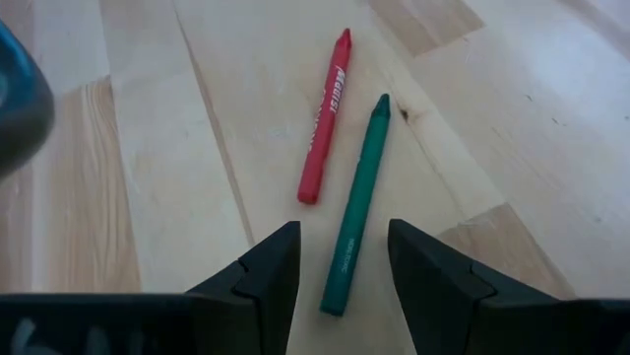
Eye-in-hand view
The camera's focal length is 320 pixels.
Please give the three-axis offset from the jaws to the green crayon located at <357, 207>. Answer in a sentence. It's 0.4 cm to the right, 0.8 cm up and 0.7 cm forward.
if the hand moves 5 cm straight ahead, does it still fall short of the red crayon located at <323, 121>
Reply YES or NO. NO
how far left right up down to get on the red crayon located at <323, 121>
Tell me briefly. 0.8 cm to the left and 3.3 cm up, roughly.
